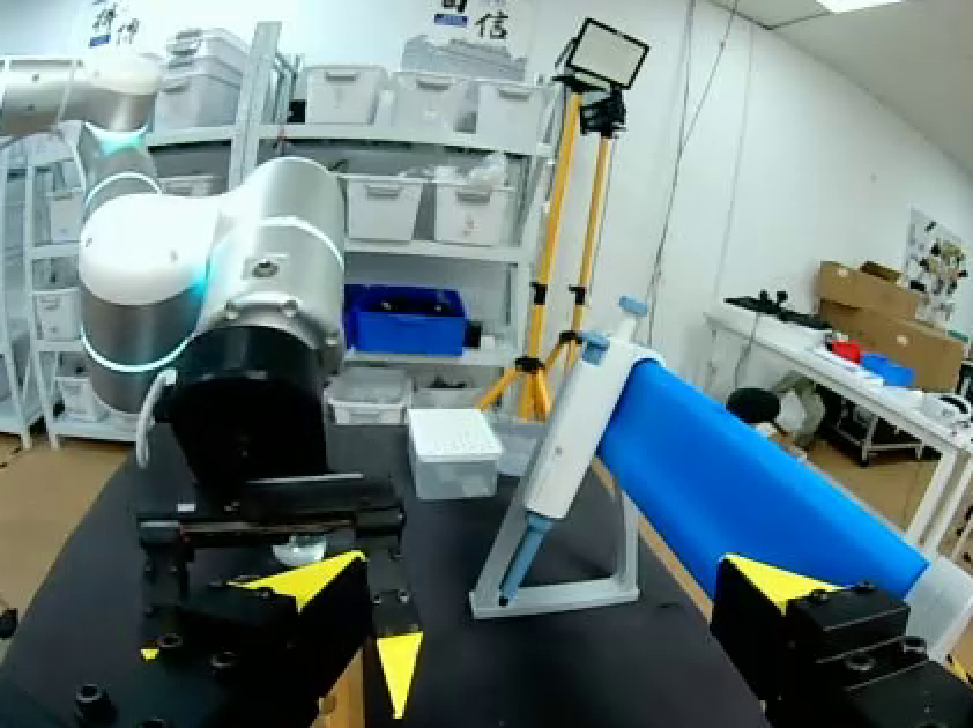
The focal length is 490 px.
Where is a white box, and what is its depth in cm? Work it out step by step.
Position in the image: (451, 440)
Opposite edges: (410, 455), (498, 455)
Apparent size = 498 − 410 = 88 px
True size ≈ 10.5 cm
Distance = focal length × true size / apparent size = 490 × 10.5 / 88 = 58.5 cm
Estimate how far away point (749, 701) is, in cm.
33.2
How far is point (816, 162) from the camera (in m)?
2.65
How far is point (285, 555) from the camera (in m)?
0.42
